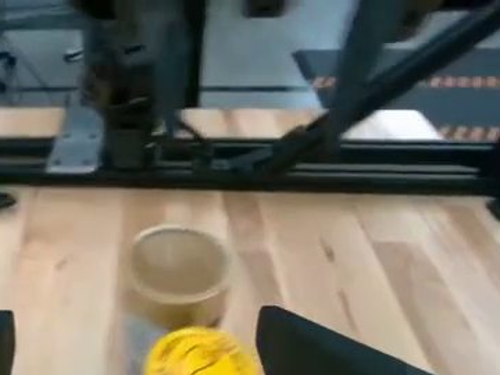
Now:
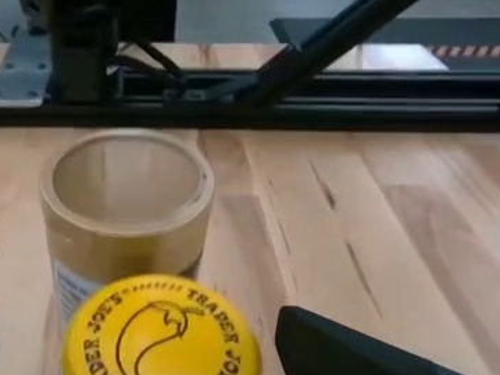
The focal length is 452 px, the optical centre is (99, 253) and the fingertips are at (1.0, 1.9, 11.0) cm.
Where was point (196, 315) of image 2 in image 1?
[222, 353]
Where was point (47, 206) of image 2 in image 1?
[128, 281]
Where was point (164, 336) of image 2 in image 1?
[203, 365]
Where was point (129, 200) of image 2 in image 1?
[178, 276]
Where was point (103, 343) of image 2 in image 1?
[167, 369]
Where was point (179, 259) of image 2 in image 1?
[210, 315]
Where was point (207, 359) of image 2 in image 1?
out of view
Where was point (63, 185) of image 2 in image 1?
[136, 266]
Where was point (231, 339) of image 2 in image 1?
[242, 368]
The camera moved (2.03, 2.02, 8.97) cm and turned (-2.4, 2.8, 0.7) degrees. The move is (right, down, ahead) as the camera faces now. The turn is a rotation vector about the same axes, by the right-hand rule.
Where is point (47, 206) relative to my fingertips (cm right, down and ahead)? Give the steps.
In image 1: (128, 281)
Lens distortion: small
Corrected for the turn = (128, 281) rotated by (2.4, -2.8, -0.7) degrees = (106, 262)
Parallax in x = 106 - 47 = 59 px
Pixels from centre = 106 - 99 = 7 px
Depth = (focal length * move right - pixels from centre * move ahead) / parallax = (452 * 2.03 - 7 * 8.97) / 59 = (917.56 - 62.79) / 59 = 854.77 / 59 = 14.5 cm
Right of the camera = (x - centre x) * depth / focal length = (47 - 99) * 14.5 / 452 = -1.7 cm
Down from the camera = (y - centre y) * depth / focal length = (206 - 253) * 14.5 / 452 = -1.5 cm
From the fingertips = (right, down, depth) - fingertips = (-1.7, -1.5, 14.5) - (1.0, 1.9, 11.0) = (-2.7, -3.4, 3.5) cm
Would closing now pinch that exact spot? no
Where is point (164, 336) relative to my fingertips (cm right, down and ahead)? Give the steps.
In image 1: (203, 365)
Lens distortion: small
Corrected for the turn = (203, 365) rotated by (2.4, -2.8, -0.7) degrees = (180, 343)
Parallax in x = 180 - 164 = 16 px
Pixels from centre = 180 - 99 = 81 px
Depth = (focal length * move right - pixels from centre * move ahead) / parallax = (452 * 2.03 - 81 * 8.97) / 16 = (917.56 - 726.57) / 16 = 190.99 / 16 = 11.9 cm
Right of the camera = (x - centre x) * depth / focal length = (164 - 99) * 11.9 / 452 = 1.7 cm
Down from the camera = (y - centre y) * depth / focal length = (336 - 253) * 11.9 / 452 = 2.2 cm
From the fingertips = (right, down, depth) - fingertips = (1.7, 2.2, 11.9) - (1.0, 1.9, 11.0) = (0.7, 0.3, 0.9) cm
Would closing now pinch that exact spot? maybe
